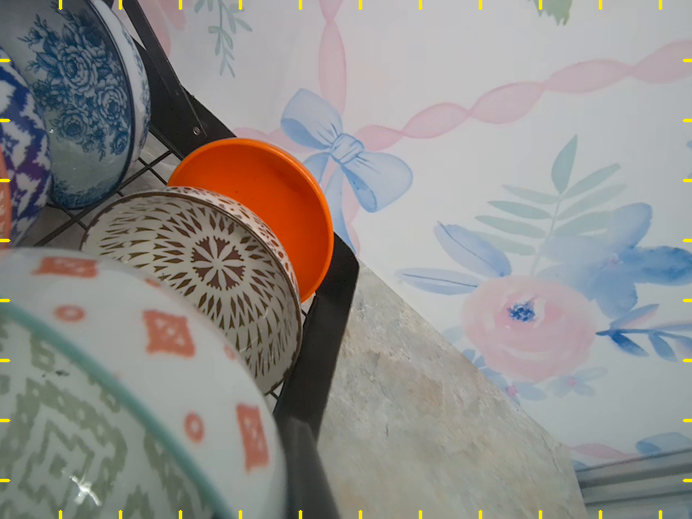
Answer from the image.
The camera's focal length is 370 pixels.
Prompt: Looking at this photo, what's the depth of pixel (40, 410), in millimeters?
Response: 108 mm

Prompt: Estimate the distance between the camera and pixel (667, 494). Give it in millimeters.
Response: 512 mm

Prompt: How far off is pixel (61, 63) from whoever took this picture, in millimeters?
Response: 188 mm

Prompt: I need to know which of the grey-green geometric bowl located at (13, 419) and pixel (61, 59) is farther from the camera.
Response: pixel (61, 59)

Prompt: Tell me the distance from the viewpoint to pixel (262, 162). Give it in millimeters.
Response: 211 mm

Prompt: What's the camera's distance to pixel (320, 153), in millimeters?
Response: 375 mm

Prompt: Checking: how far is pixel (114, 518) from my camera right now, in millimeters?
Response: 114 mm

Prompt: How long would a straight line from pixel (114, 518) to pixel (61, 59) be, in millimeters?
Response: 226 mm

